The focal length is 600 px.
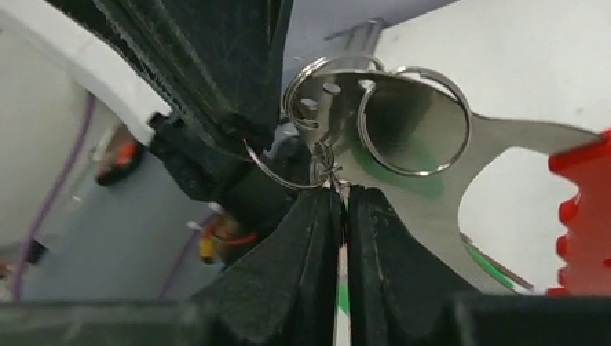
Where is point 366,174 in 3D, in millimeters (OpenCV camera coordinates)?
(15, 0, 149)

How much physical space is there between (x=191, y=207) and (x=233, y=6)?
579mm

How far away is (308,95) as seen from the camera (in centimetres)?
14.1

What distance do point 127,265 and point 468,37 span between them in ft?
1.505

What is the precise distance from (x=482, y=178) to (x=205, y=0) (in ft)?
1.144

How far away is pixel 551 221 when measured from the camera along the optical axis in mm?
382

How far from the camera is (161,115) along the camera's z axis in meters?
0.487

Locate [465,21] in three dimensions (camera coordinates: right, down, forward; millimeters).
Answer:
(169, -159, 606)

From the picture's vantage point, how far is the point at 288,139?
2.079ft

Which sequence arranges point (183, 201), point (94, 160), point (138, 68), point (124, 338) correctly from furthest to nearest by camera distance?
point (94, 160), point (183, 201), point (138, 68), point (124, 338)

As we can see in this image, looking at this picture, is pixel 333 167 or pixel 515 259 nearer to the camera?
pixel 333 167

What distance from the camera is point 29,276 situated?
0.881m

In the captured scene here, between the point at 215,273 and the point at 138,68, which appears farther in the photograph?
the point at 215,273

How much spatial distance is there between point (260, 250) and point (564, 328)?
2.73 inches

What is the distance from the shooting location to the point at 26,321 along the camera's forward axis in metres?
0.034

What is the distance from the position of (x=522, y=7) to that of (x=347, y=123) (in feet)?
1.590

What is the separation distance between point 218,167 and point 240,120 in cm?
37.6

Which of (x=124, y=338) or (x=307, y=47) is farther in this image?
(x=307, y=47)

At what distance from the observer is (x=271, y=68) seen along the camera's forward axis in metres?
0.138

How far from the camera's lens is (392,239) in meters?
0.100

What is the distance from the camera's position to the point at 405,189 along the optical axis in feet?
0.491

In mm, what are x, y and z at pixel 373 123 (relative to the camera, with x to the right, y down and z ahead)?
(16, -12, 142)

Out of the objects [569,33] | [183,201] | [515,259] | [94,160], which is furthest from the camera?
[94,160]
